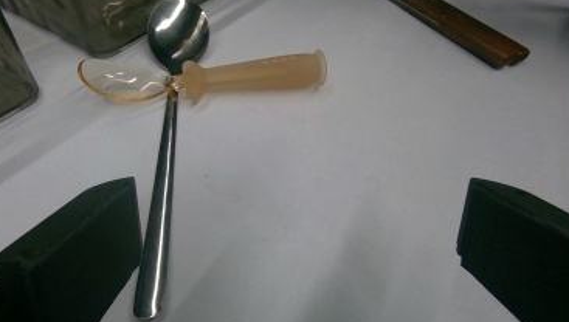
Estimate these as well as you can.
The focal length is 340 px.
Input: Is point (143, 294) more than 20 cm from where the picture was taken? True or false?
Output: false
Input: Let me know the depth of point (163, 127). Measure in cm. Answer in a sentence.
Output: The distance between the lens and point (163, 127) is 16.5 cm.
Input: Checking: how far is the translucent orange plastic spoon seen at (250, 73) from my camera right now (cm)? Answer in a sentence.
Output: The distance between the camera and the translucent orange plastic spoon seen at (250, 73) comes out to 18.8 cm.
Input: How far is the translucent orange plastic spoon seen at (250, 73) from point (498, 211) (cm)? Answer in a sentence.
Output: The direct distance between the translucent orange plastic spoon seen at (250, 73) and point (498, 211) works out to 14.5 cm.
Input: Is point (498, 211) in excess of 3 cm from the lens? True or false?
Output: true
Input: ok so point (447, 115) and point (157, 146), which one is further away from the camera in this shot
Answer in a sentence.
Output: Of the pair point (447, 115) and point (157, 146), the one farther out is point (447, 115).
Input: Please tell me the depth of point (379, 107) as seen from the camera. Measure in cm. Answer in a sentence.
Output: Relative to the camera, point (379, 107) sits at a depth of 20.3 cm.
